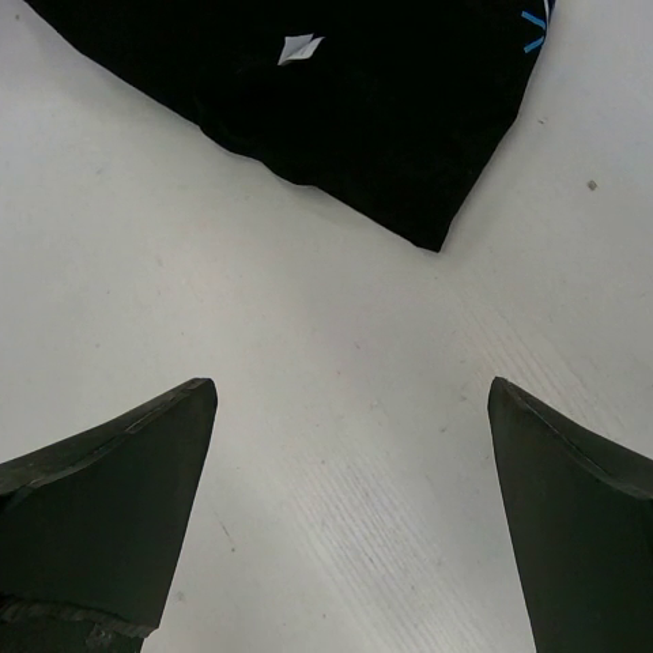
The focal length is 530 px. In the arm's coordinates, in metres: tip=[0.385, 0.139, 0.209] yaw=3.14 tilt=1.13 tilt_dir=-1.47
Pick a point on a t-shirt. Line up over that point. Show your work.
T-shirt: at (344, 95)
Where the gripper would land: (430, 429)
Error right in the picture ≈ -0.051 m
Error up in the picture ≈ 0.226 m
Picture right, in the arm's axes = (cos(yaw), sin(yaw)) = (cos(3.14), sin(3.14)) = (-1.000, 0.002)
Picture up, in the arm's axes = (-sin(yaw), cos(yaw)) = (-0.002, -1.000)
Move = error right × picture right + error up × picture up = -0.051 × (-1.000, 0.002) + 0.226 × (-0.002, -1.000) = (0.051, -0.226) m
Goal = tip + move = (0.385, 0.139) + (0.051, -0.226) = (0.436, -0.087) m
Distance to move = √(0.051² + (-0.226)²) = 0.232 m
Lined up to begin with (within 0.02 m)? 0.232 ≥ 0.02, so no
